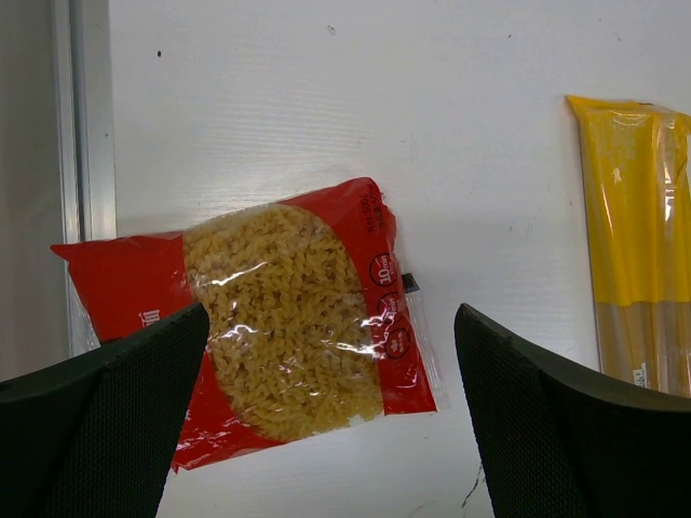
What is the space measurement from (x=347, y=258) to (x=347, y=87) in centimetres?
12.6

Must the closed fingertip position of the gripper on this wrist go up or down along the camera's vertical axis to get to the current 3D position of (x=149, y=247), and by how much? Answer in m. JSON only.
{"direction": "up", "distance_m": 0.026}

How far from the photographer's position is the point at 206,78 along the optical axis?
0.296 m

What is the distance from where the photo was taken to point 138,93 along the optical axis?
0.966ft

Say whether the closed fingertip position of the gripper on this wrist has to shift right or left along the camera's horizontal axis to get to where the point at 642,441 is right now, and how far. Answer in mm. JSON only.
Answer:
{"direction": "right", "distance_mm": 43}

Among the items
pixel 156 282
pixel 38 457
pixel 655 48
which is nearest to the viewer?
pixel 38 457

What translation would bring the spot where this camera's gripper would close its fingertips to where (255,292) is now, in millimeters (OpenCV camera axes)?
(-50, 2, 115)

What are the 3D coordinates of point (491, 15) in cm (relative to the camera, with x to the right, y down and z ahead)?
(10.6, -17.9, 30.4)

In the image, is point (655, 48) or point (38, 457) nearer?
point (38, 457)

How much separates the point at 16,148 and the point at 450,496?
423 millimetres

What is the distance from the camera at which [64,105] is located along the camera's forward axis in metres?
0.308

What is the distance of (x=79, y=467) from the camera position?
7.8 cm

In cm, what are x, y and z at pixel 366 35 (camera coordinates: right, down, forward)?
(1.5, -16.2, 30.0)

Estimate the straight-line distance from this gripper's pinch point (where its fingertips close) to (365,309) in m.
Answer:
0.130

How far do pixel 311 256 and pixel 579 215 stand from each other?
0.207 m

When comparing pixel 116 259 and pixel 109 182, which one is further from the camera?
pixel 109 182

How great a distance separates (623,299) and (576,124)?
13.2 centimetres

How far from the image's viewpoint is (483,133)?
310 millimetres

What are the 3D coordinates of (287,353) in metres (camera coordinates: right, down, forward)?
(-0.037, 0.058, 0.272)

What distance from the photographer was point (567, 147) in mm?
314

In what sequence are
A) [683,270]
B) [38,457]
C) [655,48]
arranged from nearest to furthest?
[38,457] < [683,270] < [655,48]

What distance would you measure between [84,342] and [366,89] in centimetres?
27.9

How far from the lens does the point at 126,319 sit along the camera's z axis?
0.256 meters

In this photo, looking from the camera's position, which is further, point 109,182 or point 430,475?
point 430,475

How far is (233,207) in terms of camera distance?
0.303 metres

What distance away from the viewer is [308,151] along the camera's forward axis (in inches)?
11.94

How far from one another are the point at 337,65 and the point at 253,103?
6.6 cm
